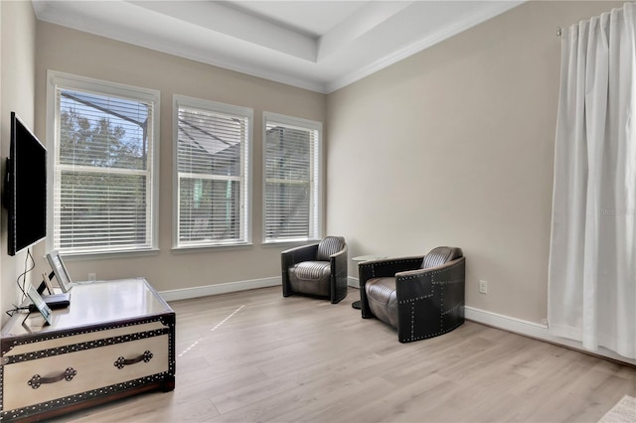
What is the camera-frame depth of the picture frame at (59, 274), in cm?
259.1
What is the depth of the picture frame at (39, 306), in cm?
195.3
